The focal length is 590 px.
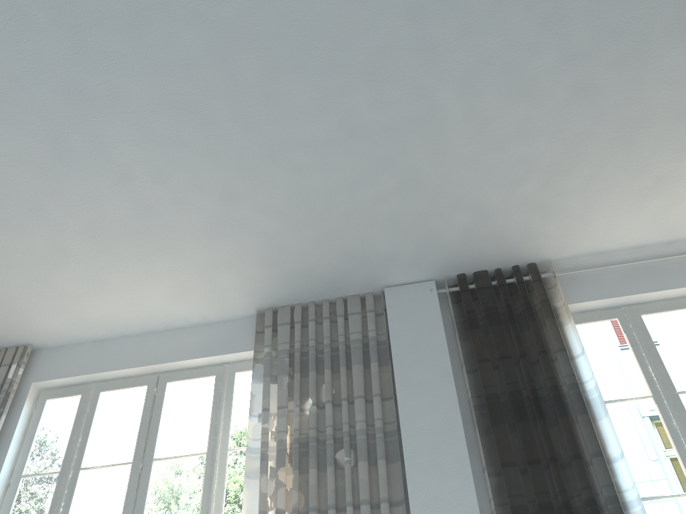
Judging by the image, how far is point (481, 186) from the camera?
3704 mm

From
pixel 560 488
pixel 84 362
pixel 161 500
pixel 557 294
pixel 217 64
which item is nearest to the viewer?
pixel 217 64

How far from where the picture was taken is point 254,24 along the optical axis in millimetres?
2871

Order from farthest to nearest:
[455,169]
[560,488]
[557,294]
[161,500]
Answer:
1. [557,294]
2. [161,500]
3. [455,169]
4. [560,488]

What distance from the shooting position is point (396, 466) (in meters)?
3.56

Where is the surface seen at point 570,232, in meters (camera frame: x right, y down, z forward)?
(1.55, -0.22, 4.05)

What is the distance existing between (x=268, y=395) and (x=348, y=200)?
1414 millimetres

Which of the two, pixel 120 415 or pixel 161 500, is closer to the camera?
pixel 161 500

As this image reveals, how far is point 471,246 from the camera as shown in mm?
4110

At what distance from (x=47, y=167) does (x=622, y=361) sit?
3.77m

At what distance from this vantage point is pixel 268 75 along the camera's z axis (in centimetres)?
308

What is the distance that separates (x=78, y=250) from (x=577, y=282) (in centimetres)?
346

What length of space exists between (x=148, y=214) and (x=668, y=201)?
3357 mm

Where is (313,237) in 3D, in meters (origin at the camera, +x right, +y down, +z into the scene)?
(-0.19, -0.18, 3.97)

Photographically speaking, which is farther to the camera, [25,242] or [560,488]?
[25,242]

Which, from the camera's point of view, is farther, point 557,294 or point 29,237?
point 557,294

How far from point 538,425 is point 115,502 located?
2747 millimetres

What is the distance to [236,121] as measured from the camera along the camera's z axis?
3275 mm

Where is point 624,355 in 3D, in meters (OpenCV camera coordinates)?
(1.85, 0.60, 3.92)

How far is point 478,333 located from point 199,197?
79.1 inches

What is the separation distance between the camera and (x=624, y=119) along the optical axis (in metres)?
3.38

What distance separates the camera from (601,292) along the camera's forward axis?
4142mm

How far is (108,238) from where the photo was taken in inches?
154
